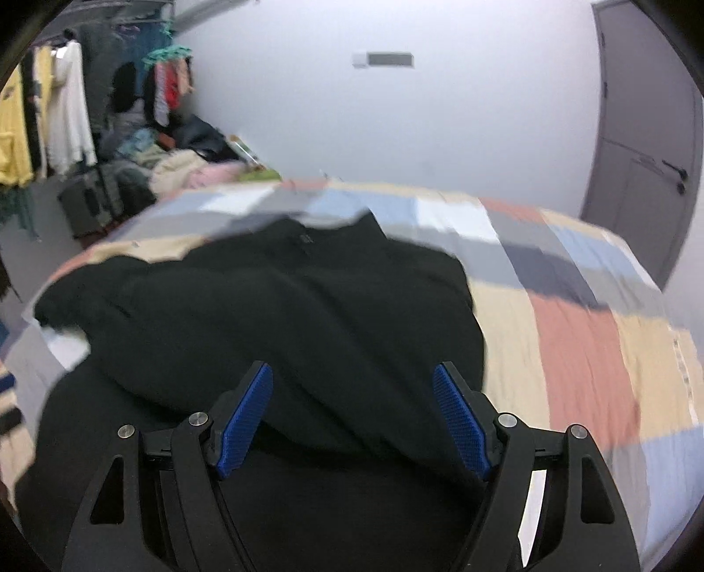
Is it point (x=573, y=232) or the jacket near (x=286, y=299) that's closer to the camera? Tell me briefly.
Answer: The jacket near (x=286, y=299) is nearer.
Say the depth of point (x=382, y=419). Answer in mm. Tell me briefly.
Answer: Approximately 152 mm.
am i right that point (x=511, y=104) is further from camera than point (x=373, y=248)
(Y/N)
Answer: Y.
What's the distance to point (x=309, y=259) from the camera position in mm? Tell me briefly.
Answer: Somewhere near 375 mm.
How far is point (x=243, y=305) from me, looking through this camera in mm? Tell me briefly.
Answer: 207 mm, roughly.
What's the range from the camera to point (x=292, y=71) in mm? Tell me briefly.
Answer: The depth is 1229 mm.
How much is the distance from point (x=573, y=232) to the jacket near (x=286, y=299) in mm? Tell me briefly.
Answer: 714 mm
